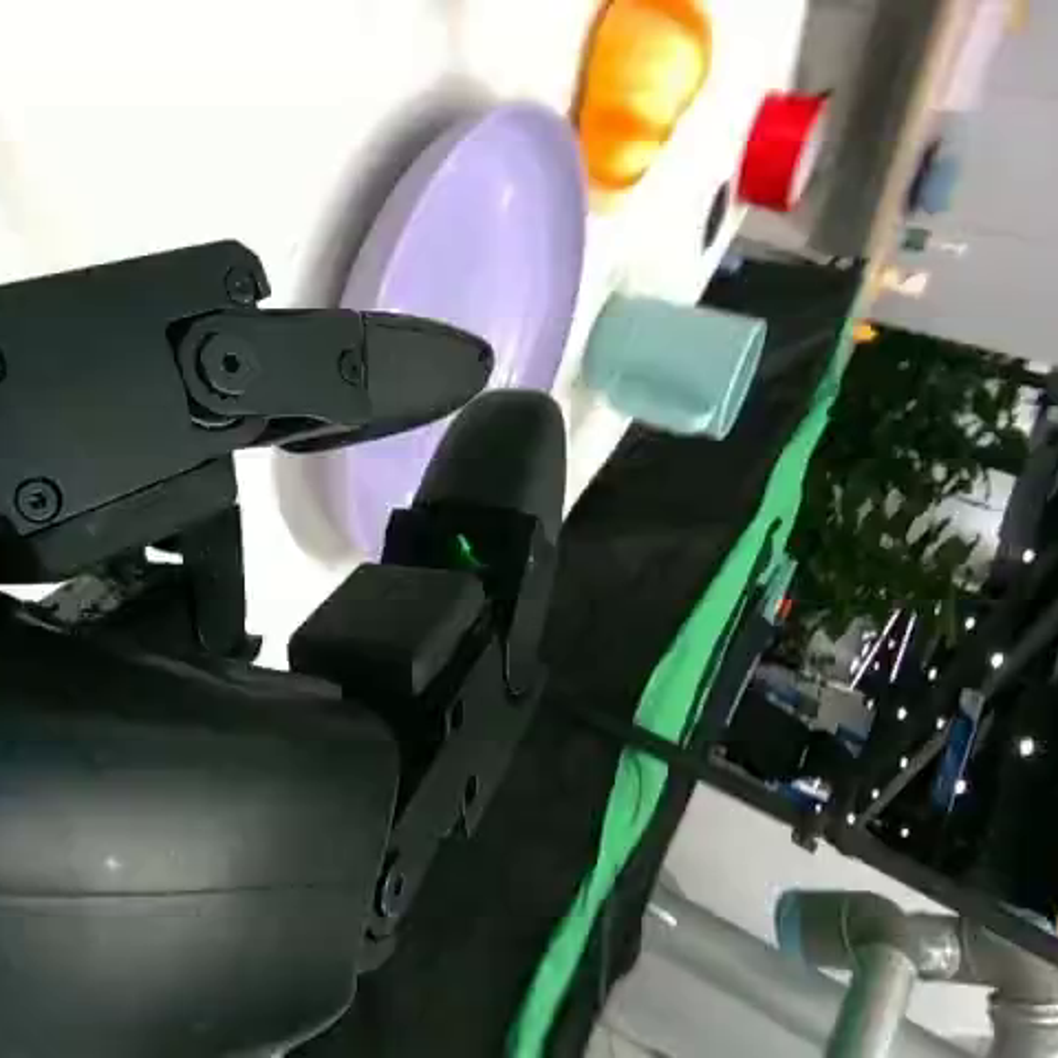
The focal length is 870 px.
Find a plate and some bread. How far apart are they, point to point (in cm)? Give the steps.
Plate: pixel (466, 274), depth ≈ 36.0 cm
Bread: pixel (642, 80), depth ≈ 39.2 cm
Offset in the image plane ≈ 12.9 cm
Depth offset = 39.2 − 36.0 = 3.2 cm
Distance = √(offset in the image plane² + depth offset²) = √(12.9² + 3.2²) = 13.3 cm
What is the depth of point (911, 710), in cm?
509.3
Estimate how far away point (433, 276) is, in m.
0.34
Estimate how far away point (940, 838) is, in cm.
525.2
